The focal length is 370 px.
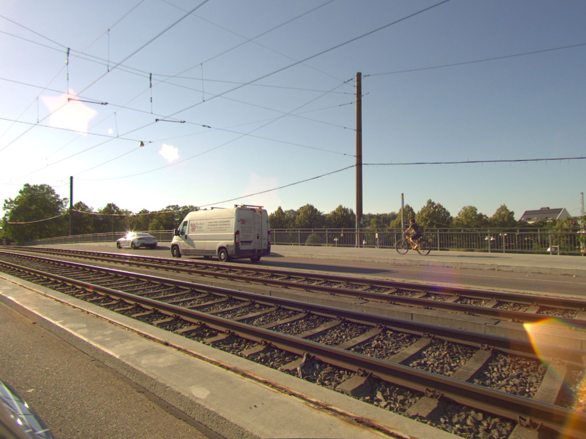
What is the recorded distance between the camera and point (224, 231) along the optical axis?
1614cm

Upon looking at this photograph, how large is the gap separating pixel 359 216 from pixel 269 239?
10.1m

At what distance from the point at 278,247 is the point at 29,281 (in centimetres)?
869

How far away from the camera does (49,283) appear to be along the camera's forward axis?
9473 millimetres

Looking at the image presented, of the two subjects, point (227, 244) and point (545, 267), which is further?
point (227, 244)

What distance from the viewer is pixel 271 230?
15.6m

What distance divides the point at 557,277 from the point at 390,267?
5558 millimetres

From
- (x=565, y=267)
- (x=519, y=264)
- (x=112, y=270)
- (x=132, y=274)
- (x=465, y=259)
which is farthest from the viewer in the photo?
(x=465, y=259)

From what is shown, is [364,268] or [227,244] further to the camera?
[227,244]

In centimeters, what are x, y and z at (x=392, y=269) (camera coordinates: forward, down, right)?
(1349, 182, 369)

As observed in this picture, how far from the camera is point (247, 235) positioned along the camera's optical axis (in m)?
15.1

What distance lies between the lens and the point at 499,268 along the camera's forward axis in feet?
45.2

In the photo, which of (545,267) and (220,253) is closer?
(545,267)

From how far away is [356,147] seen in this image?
2404cm

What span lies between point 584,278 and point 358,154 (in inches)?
592

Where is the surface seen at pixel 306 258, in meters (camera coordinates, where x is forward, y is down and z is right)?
(20.08, 2.10, 0.73)

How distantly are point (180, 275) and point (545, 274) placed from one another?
38.9 feet

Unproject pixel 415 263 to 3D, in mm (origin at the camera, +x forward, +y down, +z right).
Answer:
(16060, 1895, 5430)

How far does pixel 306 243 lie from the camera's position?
26.3 m

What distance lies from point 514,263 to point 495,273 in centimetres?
193

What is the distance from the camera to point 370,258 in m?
17.6

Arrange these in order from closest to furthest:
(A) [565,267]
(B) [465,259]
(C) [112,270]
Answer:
(C) [112,270]
(A) [565,267]
(B) [465,259]

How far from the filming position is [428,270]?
523 inches
